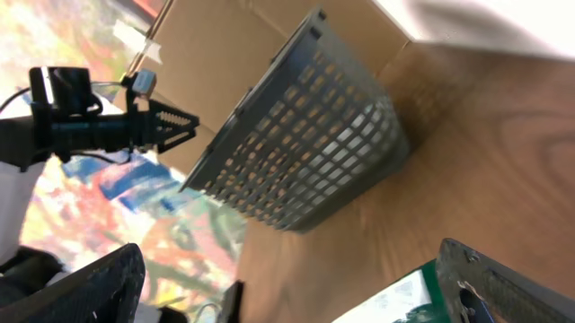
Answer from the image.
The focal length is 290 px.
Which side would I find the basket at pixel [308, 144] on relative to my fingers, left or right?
Right
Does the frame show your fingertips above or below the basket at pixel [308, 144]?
Below
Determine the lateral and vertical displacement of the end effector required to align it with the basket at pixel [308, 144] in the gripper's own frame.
Right 1.4 inches, then down 4.2 inches
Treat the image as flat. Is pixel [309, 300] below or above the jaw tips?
Below
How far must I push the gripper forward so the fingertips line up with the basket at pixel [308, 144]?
15.1 inches
